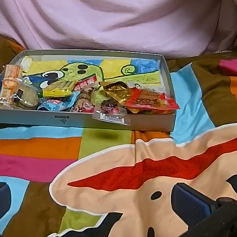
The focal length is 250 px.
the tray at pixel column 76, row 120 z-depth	395 mm
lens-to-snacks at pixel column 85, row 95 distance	442 mm
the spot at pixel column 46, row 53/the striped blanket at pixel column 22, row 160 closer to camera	the striped blanket at pixel column 22, row 160
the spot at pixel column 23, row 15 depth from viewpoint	577 mm
